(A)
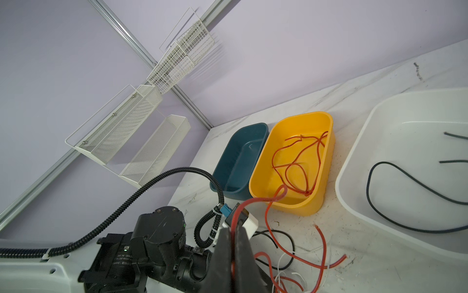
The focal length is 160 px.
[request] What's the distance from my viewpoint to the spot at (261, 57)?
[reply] Its depth is about 595 mm.
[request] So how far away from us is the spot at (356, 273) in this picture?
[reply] 245 mm from the camera.
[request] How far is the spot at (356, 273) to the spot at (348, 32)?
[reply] It's about 525 mm.
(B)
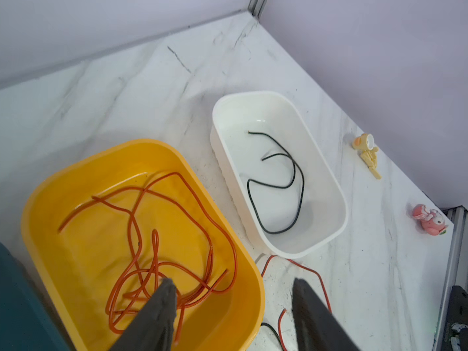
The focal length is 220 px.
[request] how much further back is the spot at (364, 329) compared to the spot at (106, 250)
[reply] Roughly 73 mm farther from the camera.
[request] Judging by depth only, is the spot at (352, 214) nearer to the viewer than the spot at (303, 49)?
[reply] yes
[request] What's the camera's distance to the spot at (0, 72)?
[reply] Its depth is about 314 mm.
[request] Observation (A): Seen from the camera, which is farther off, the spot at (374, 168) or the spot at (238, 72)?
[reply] The spot at (238, 72) is further.
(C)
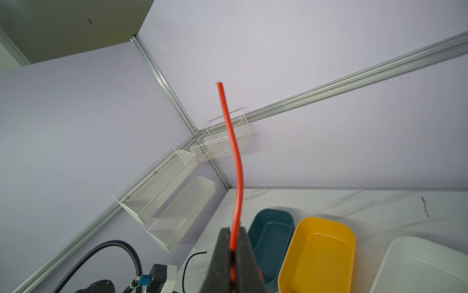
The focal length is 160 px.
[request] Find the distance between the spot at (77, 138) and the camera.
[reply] Close to 606 mm.
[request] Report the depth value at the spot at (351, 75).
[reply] 461 mm.
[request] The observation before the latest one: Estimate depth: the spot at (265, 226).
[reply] Close to 351 mm.
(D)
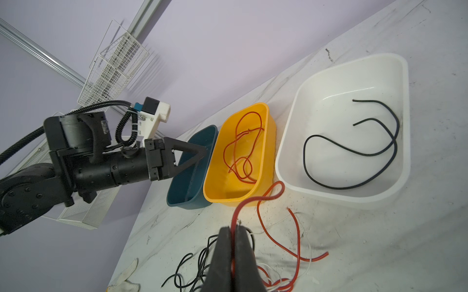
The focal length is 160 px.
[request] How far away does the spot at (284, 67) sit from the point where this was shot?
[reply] Looks like 573 mm.
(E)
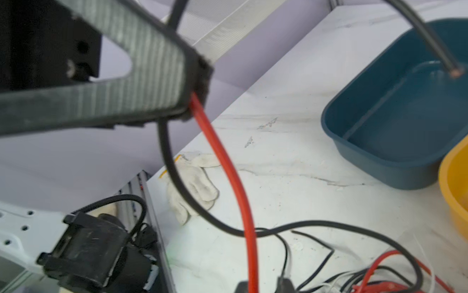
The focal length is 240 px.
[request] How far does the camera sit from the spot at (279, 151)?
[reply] Roughly 432 mm from the viewpoint.
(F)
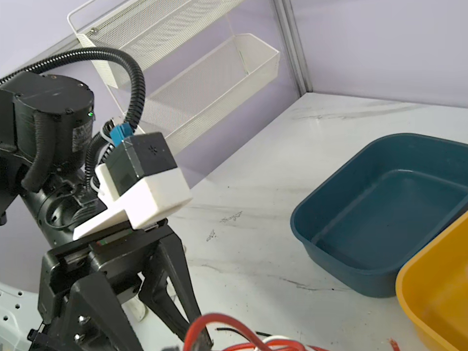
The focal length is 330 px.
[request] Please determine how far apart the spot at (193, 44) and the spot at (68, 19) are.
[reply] 271 mm or so.
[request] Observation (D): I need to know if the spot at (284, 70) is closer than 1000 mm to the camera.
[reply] yes
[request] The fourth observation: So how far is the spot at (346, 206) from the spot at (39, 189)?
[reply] approx 418 mm
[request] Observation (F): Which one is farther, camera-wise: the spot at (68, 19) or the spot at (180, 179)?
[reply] The farther one is the spot at (68, 19).
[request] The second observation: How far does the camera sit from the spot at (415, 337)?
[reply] Depth: 367 mm.
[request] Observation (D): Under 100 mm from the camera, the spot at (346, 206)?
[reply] no
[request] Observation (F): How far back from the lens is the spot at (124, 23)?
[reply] That's 631 mm.
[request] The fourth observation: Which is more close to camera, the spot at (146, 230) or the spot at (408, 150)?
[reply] That would be the spot at (408, 150).
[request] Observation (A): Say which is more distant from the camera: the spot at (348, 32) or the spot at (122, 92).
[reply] The spot at (122, 92) is further away.
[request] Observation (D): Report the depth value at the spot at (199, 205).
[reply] Approximately 419 mm.
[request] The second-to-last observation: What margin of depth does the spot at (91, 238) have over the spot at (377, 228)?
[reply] 65 mm farther.
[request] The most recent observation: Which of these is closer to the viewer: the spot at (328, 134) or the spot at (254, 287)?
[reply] The spot at (254, 287) is nearer.
